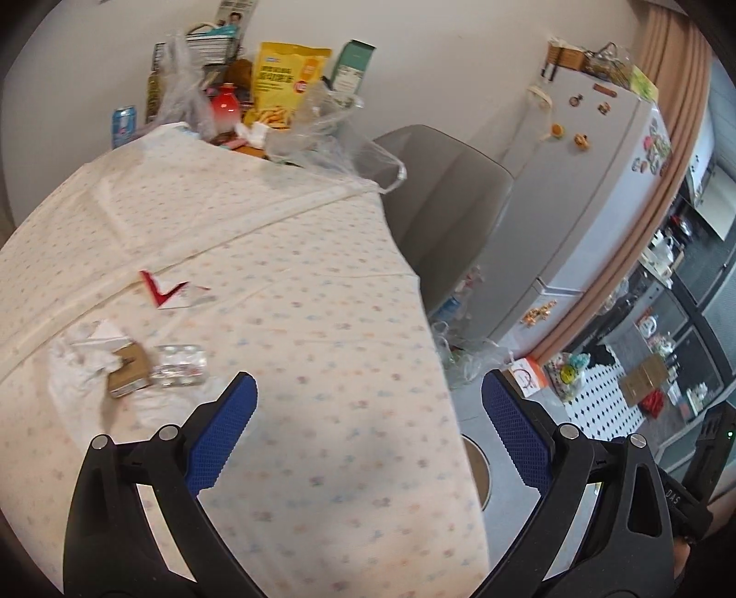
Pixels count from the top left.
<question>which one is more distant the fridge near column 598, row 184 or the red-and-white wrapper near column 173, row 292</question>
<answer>fridge</answer>
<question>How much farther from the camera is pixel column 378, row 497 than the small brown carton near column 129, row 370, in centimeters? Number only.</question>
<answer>2.9</answer>
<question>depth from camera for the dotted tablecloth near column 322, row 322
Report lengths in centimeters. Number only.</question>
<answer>28.2</answer>
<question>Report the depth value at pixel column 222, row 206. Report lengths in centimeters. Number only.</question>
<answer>36.5</answer>
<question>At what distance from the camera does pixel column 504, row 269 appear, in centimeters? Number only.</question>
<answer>108.8</answer>
